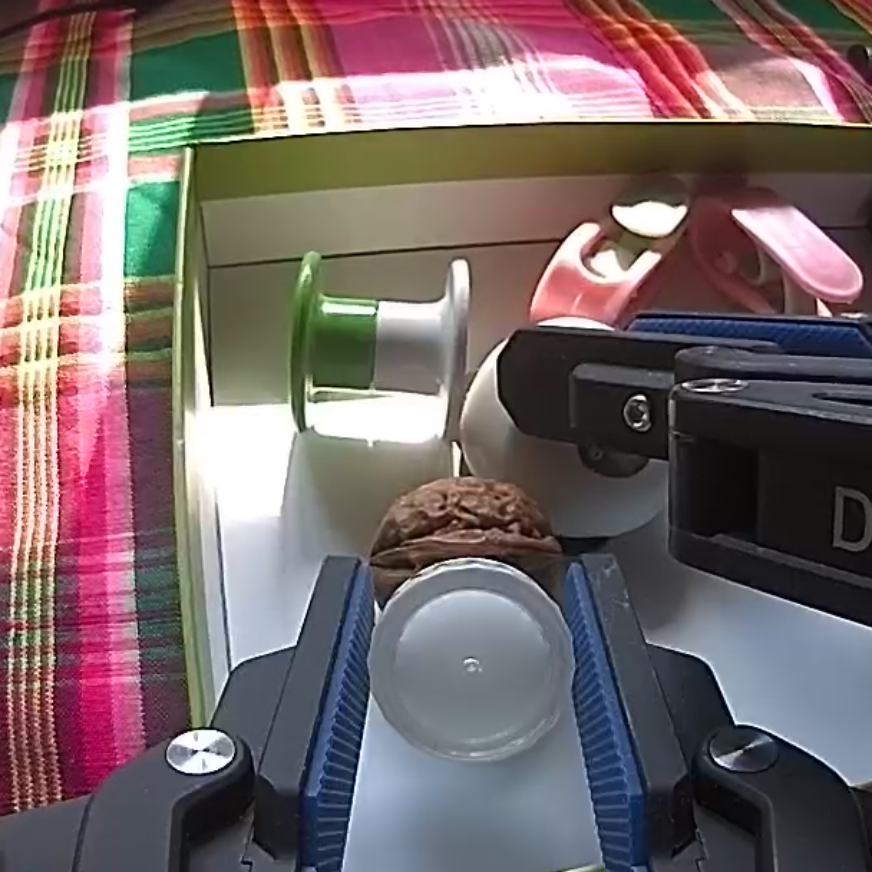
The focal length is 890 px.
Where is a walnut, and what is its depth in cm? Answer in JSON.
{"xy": [463, 518], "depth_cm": 13.2}
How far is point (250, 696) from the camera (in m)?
0.089
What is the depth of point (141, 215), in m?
0.208
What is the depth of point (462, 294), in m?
0.155
